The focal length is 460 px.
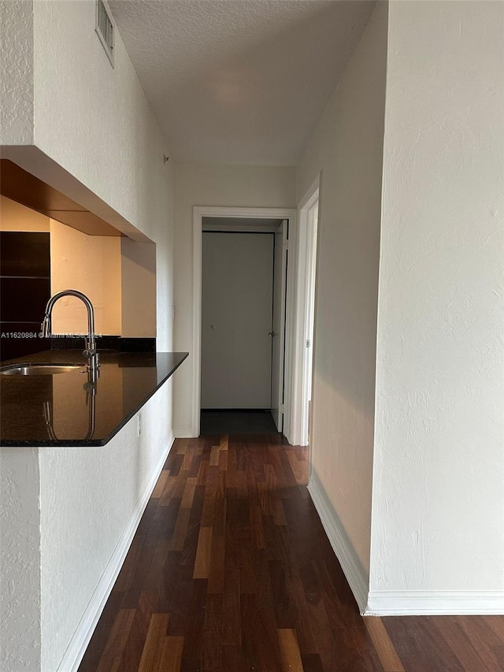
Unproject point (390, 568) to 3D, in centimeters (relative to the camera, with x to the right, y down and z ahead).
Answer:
(57, 95, 189)

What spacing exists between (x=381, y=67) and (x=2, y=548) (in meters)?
2.10

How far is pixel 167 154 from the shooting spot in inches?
144

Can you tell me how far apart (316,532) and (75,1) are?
2.60m

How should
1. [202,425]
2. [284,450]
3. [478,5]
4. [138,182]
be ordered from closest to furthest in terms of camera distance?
[478,5] < [138,182] < [284,450] < [202,425]

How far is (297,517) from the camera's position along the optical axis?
2727mm

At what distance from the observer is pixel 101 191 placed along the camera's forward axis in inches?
70.6

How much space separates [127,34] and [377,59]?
1.11 m

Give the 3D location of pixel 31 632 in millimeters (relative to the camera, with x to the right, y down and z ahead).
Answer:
(-622, 834, 1294)

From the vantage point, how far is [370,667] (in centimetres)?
161

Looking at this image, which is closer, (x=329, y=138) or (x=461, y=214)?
(x=461, y=214)

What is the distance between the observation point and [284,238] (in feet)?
13.8

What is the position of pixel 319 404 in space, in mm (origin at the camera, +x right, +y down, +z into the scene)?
(424, 432, 2895)

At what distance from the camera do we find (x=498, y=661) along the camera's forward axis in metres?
1.65

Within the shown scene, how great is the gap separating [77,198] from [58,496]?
1099mm

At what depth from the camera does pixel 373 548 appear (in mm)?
1876

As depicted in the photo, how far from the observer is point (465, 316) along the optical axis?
6.00 ft

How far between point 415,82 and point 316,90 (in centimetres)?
99

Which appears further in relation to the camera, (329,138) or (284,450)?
(284,450)

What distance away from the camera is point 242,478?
3.30m

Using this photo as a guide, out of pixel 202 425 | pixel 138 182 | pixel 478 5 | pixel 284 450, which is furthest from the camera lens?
pixel 202 425

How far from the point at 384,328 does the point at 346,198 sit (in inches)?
32.6

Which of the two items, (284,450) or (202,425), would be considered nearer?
(284,450)
